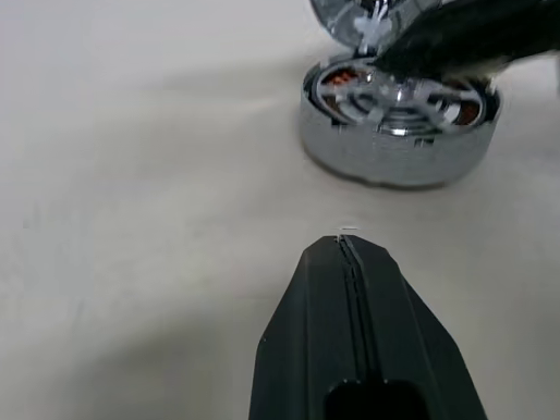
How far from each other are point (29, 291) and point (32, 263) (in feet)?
0.04

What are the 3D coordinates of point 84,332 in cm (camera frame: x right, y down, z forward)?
(-6.3, 3.9, 14.0)

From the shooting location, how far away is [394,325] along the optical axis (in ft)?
0.21

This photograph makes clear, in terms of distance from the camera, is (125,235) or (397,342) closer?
(397,342)

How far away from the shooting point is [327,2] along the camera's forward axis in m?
0.22

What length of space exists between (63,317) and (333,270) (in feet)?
0.36

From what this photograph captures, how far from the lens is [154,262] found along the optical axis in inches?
6.33

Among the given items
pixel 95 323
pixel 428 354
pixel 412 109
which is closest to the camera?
pixel 428 354

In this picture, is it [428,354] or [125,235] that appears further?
[125,235]

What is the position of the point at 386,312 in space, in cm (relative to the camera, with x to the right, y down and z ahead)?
(1.6, 1.6, 6.5)

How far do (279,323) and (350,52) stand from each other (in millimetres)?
185

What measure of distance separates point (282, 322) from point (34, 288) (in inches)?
4.77

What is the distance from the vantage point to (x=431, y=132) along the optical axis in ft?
0.59

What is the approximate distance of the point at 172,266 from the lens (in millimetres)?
159

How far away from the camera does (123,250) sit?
16.6cm

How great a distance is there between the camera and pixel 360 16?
0.717ft

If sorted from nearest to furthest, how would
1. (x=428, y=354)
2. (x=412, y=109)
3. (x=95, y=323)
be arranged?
(x=428, y=354), (x=95, y=323), (x=412, y=109)

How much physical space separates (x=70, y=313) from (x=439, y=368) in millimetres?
128

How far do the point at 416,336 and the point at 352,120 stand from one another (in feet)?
0.45

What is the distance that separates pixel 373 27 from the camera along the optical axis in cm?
21.9

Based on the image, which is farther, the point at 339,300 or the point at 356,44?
the point at 356,44

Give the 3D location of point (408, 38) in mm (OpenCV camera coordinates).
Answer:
(53, -71, 176)

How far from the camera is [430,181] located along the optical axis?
0.19m
